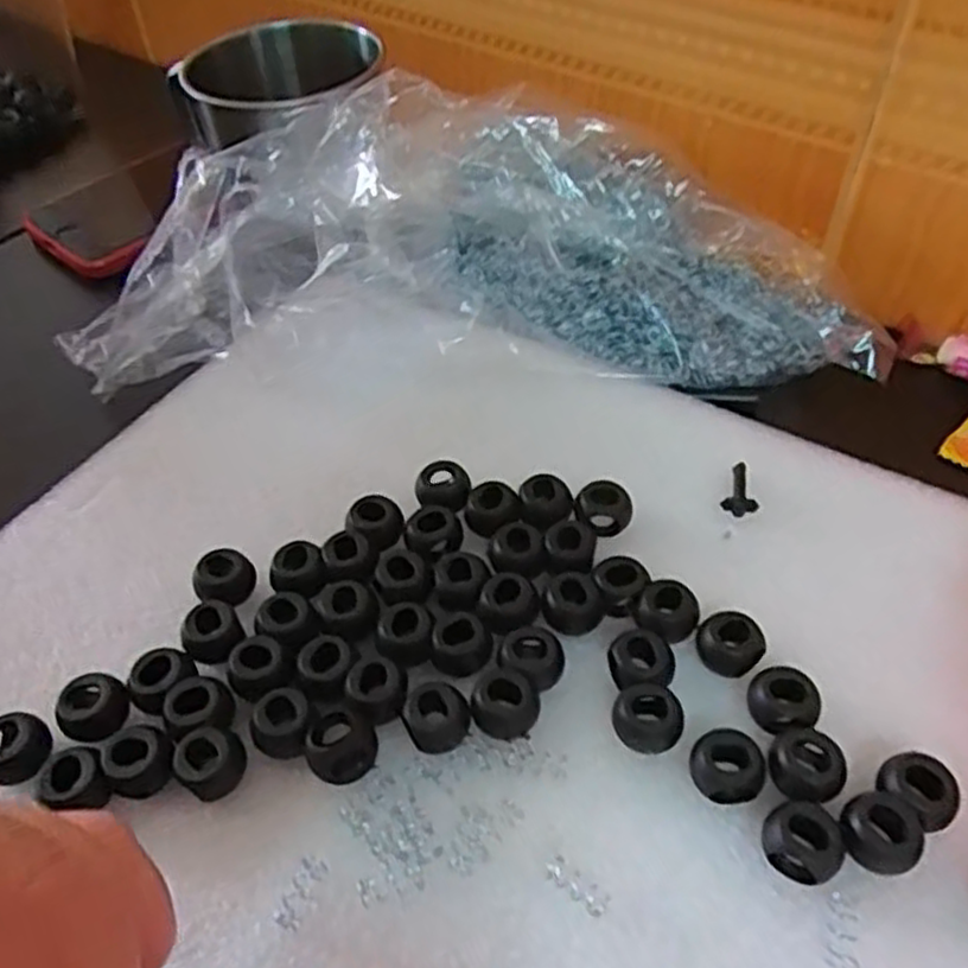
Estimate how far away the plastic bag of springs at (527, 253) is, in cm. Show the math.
Edge pixels: (60, 346), (890, 335)
Actual span ≈ 31.2 cm
Span in the image = √((890 - 60)² + (346 - 335)²) = 830 px
Focal length ≈ 840 px
Distance = focal length · actual span / span in the image = 840 · 31.2 / 830 = 31.6 cm
